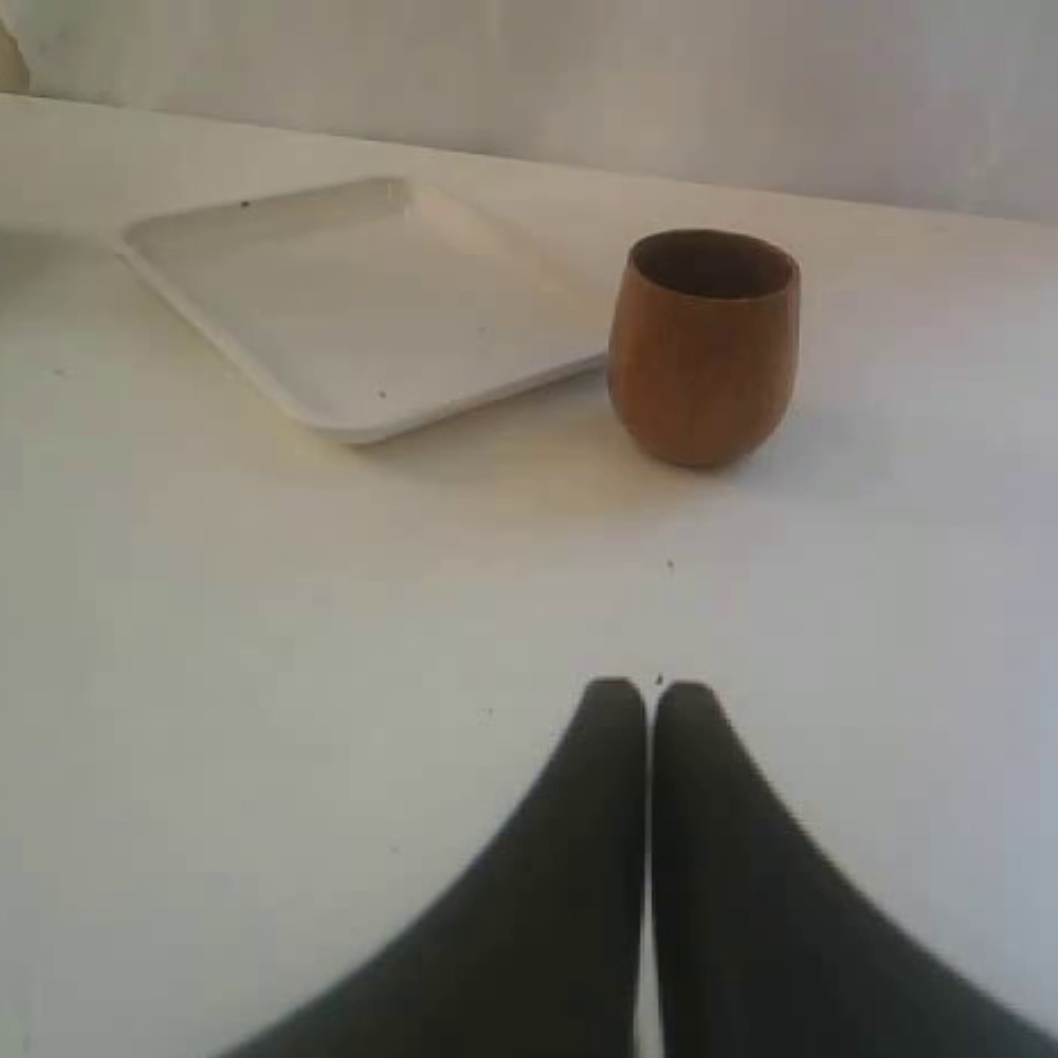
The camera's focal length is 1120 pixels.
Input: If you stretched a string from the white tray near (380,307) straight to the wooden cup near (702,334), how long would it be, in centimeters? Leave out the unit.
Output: 20.6
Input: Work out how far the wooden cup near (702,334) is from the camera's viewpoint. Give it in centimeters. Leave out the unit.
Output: 39.7
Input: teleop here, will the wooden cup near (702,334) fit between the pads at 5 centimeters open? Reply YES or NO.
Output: NO
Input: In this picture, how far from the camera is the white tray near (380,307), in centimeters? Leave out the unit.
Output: 53.8
